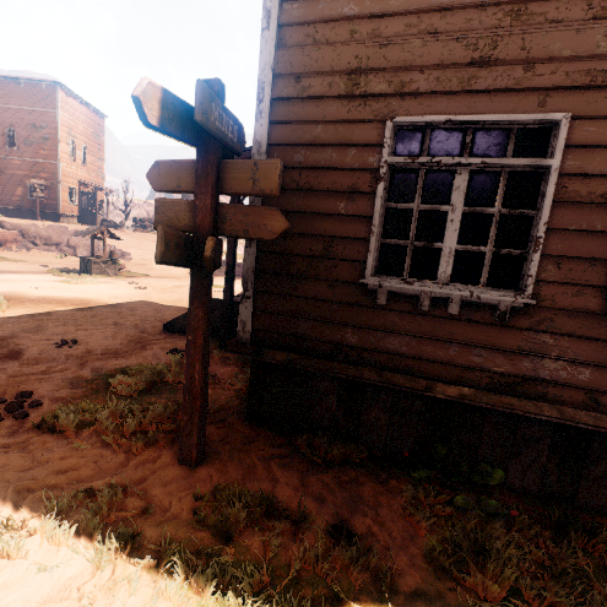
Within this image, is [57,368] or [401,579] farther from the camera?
[57,368]

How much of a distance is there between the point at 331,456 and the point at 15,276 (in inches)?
663

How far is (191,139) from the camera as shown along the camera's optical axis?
3.02 metres

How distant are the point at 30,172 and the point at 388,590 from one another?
40.8 m

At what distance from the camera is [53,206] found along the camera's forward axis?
109ft

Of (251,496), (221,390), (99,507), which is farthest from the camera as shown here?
(221,390)

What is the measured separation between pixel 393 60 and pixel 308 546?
13.1 ft

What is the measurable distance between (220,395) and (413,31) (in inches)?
177

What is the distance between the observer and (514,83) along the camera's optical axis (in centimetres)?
340

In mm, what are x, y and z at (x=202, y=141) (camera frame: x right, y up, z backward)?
(-801, 1261, -3130)

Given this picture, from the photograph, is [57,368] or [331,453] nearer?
[331,453]

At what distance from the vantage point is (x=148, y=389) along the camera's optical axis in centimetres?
516

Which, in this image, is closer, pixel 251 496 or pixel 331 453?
pixel 251 496

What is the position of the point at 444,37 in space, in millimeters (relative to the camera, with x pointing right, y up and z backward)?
(1176, 2231, -3522)

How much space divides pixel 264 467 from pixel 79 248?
1119 inches

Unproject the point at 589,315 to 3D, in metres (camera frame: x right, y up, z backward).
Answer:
(2.35, -0.12, -3.37)

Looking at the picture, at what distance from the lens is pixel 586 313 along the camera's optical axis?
3379mm

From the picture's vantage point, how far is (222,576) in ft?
7.60

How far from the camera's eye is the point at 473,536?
2.71 meters

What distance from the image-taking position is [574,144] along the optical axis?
3301 millimetres

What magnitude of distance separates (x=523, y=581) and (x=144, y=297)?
12.9 meters

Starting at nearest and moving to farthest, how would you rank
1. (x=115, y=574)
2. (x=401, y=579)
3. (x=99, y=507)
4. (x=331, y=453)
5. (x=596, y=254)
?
(x=115, y=574), (x=401, y=579), (x=99, y=507), (x=596, y=254), (x=331, y=453)

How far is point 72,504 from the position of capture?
8.62 ft
